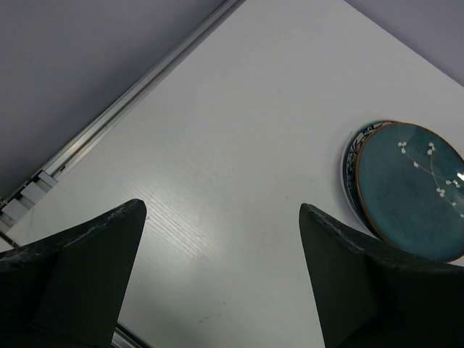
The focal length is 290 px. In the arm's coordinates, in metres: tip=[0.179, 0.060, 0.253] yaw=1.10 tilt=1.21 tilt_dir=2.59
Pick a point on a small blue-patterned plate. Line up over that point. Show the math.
Small blue-patterned plate: at (361, 134)
Going straight down, the gripper lands at: (190, 246)
Gap right in the picture ~ 0.255 m
Gap up in the picture ~ 0.172 m
Picture right, in the arm's axes = (cos(yaw), sin(yaw)) = (cos(1.10), sin(1.10)) = (0.454, 0.891)
Picture up, in the arm's axes = (-sin(yaw), cos(yaw)) = (-0.891, 0.454)
Move = gap right * picture right + gap up * picture up = 0.255 * (0.454, 0.891) + 0.172 * (-0.891, 0.454) = (-0.037, 0.305) m
Goal = tip + move = (0.179, 0.060) + (-0.037, 0.305) = (0.142, 0.365) m
Length of the move = sqrt((-0.037)**2 + 0.305**2) = 0.307 m
Lined up to begin with (within 0.02 m)? 0.307 >= 0.02, so no
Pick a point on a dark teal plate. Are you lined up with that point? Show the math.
Dark teal plate: at (409, 172)
Going straight down, the gripper lands at: (190, 246)
Gap right in the picture ~ 0.335 m
Gap up in the picture ~ 0.117 m
Picture right, in the arm's axes = (cos(yaw), sin(yaw)) = (cos(1.10), sin(1.10)) = (0.454, 0.891)
Picture up, in the arm's axes = (-sin(yaw), cos(yaw)) = (-0.891, 0.454)
Move = gap right * picture right + gap up * picture up = 0.335 * (0.454, 0.891) + 0.117 * (-0.891, 0.454) = (0.048, 0.352) m
Goal = tip + move = (0.179, 0.060) + (0.048, 0.352) = (0.227, 0.412) m
Length of the move = sqrt(0.048**2 + 0.352**2) = 0.355 m
Lined up (within 0.02 m)? 0.355 >= 0.02, so no
